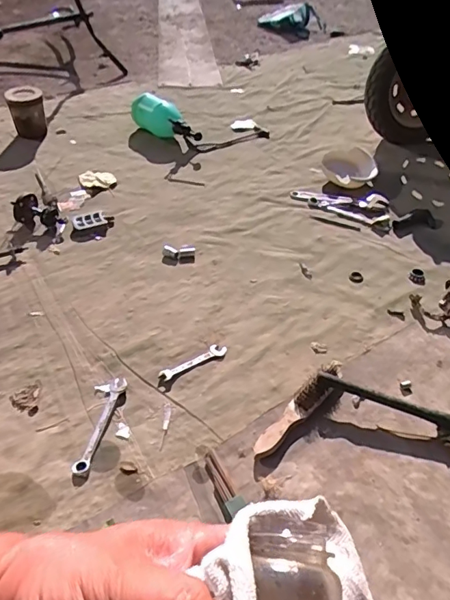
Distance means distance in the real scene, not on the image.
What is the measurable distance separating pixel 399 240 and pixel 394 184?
0.258 m

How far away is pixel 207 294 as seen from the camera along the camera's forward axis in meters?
1.128

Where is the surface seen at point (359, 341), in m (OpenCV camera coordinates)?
(0.290, 0.089, 1.024)

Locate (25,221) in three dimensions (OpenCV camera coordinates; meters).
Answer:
(-0.546, -0.216, 1.298)

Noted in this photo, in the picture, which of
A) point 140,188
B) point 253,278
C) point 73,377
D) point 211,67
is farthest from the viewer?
point 211,67

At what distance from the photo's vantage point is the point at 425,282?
1.150m

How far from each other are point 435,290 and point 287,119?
36.18 inches

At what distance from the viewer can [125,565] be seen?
0.205 metres

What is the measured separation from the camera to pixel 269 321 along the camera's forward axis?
1070 millimetres

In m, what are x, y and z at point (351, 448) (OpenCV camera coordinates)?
(0.228, 0.267, 0.852)

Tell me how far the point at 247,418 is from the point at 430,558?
364 millimetres

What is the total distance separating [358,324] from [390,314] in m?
0.087

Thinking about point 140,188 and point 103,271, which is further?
point 140,188

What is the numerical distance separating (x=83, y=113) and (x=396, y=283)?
52.35 inches

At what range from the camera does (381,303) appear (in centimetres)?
110.3

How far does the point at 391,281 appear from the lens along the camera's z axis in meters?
1.157

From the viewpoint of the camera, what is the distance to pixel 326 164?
1.425 metres

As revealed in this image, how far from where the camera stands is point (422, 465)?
0.829 metres

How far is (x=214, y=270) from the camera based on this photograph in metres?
1.179

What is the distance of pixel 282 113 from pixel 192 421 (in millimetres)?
1291

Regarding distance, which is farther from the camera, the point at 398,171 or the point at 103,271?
the point at 398,171

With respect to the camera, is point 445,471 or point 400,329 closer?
point 445,471

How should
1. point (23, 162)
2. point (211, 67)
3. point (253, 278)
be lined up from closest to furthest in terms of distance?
1. point (253, 278)
2. point (23, 162)
3. point (211, 67)
